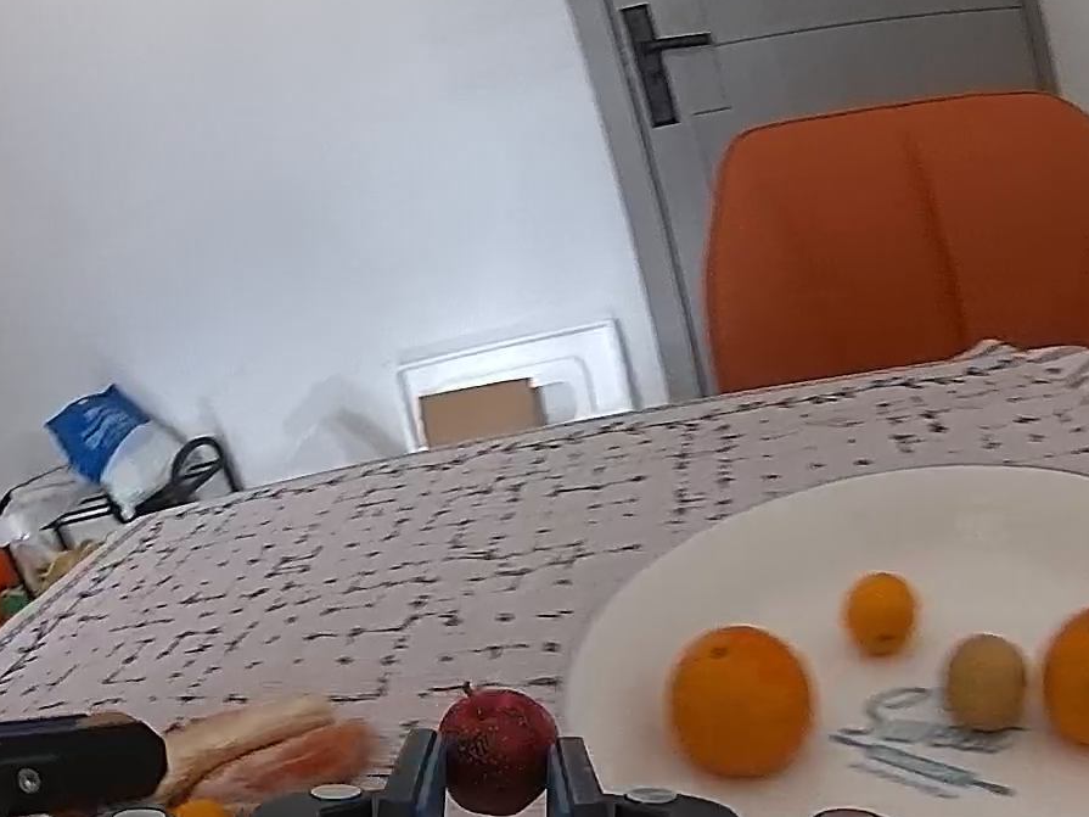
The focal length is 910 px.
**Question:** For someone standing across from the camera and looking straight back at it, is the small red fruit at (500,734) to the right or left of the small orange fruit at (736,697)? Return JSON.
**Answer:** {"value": "right"}

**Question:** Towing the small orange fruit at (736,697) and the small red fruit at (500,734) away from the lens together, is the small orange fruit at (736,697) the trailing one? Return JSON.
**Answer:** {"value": "no"}

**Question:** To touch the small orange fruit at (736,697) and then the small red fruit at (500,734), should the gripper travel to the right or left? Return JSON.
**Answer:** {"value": "left"}

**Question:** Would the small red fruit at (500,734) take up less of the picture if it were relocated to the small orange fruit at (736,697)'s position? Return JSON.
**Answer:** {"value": "yes"}

